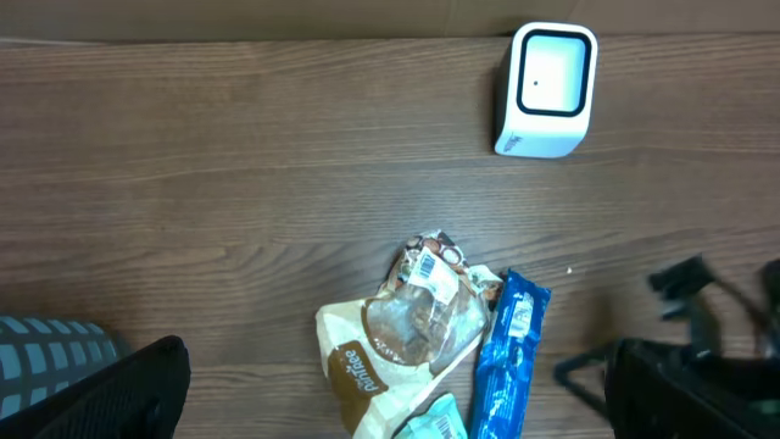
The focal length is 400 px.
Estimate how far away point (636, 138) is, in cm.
47.9
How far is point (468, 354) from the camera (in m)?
0.419
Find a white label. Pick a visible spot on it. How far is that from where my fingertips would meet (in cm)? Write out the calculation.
Where the fingertips would meet: at (388, 361), depth ≈ 9.5 cm
White label: at (432, 276), depth ≈ 40.1 cm
Ahead = object depth - fingertip depth = 40.1 - 9.5 = 30.6 cm
Right of the fingertips ≈ 4.1 cm
Down from the fingertips ≈ 2.2 cm
Distance = √(ahead² + right² + down²) = √(30.6² + 4.1² + 2.2²) = 31.0 cm
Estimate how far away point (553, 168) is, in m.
0.468
